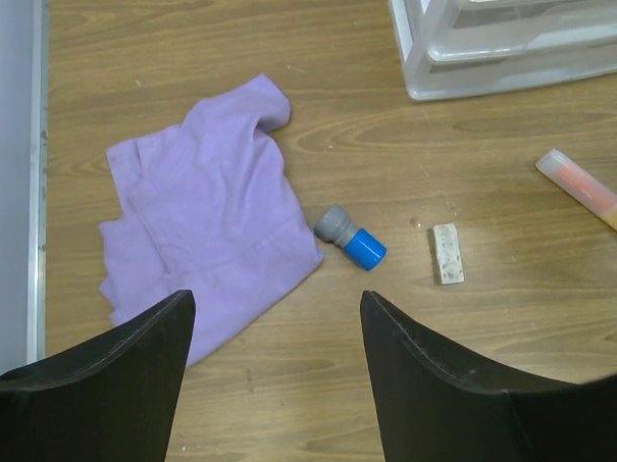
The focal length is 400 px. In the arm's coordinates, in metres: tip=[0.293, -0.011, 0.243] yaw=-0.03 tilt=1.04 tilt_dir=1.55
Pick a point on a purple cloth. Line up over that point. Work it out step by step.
Purple cloth: at (212, 224)
Where the gripper would land: (293, 309)
Gap right in the image ≈ -0.070 m
Gap up in the image ≈ 0.073 m
Image right, in the arm's axes = (cos(yaw), sin(yaw)) = (cos(-0.03), sin(-0.03)) = (1.000, -0.030)
Image up, in the arm's axes = (-sin(yaw), cos(yaw)) = (0.030, 1.000)
Move = gap right × image right + gap up × image up = -0.070 × (1.000, -0.030) + 0.073 × (0.030, 1.000) = (-0.068, 0.075) m
New position = tip + move = (0.293, -0.011) + (-0.068, 0.075) = (0.225, 0.064) m
Distance to move = √((-0.068)² + 0.075²) = 0.101 m
Lined up before the move (within 0.02 m)? 0.101 ≥ 0.02, so no
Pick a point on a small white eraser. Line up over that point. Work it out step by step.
Small white eraser: at (446, 235)
Where the gripper would land: (293, 309)
Gap right in the image ≈ 0.140 m
Gap up in the image ≈ 0.065 m
Image right, in the arm's axes = (cos(yaw), sin(yaw)) = (cos(-0.03), sin(-0.03)) = (1.000, -0.030)
Image up, in the arm's axes = (-sin(yaw), cos(yaw)) = (0.030, 1.000)
Move = gap right × image right + gap up × image up = 0.140 × (1.000, -0.030) + 0.065 × (0.030, 1.000) = (0.142, 0.061) m
New position = tip + move = (0.293, -0.011) + (0.142, 0.061) = (0.435, 0.050) m
Distance to move = √(0.142² + 0.061²) = 0.155 m
Lined up before the move (within 0.02 m)? 0.155 ≥ 0.02, so no
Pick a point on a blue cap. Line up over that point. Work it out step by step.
Blue cap: at (364, 249)
Where the gripper would land: (293, 309)
Gap right in the image ≈ 0.064 m
Gap up in the image ≈ 0.051 m
Image right, in the arm's axes = (cos(yaw), sin(yaw)) = (cos(-0.03), sin(-0.03)) = (1.000, -0.030)
Image up, in the arm's axes = (-sin(yaw), cos(yaw)) = (0.030, 1.000)
Move = gap right × image right + gap up × image up = 0.064 × (1.000, -0.030) + 0.051 × (0.030, 1.000) = (0.066, 0.049) m
New position = tip + move = (0.293, -0.011) + (0.066, 0.049) = (0.359, 0.038) m
Distance to move = √(0.066² + 0.049²) = 0.082 m
Lined up before the move (within 0.02 m)? 0.082 ≥ 0.02, so no
